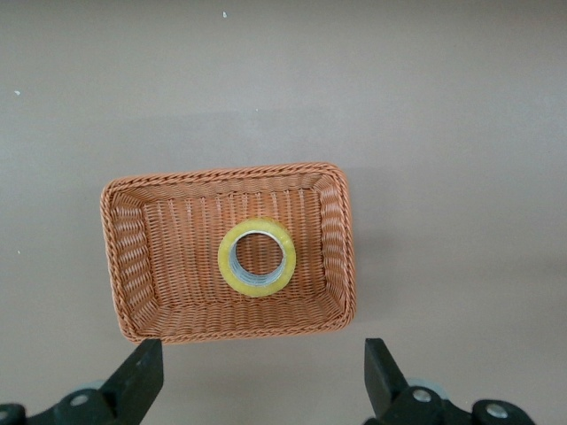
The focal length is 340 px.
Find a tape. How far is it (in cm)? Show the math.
Pixel: (249, 283)
Endpoints: (256, 218), (256, 297)
Size in the image = 297 - 218 = 79 px
Actual size ≈ 11.3 cm
Depth = focal length · actual size / size in the image = 340 · 11.3 / 79 = 48.6 cm
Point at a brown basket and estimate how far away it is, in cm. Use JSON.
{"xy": [166, 221], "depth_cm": 52.7}
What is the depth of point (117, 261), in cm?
47.6
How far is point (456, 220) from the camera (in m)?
0.542
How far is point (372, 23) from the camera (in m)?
0.506
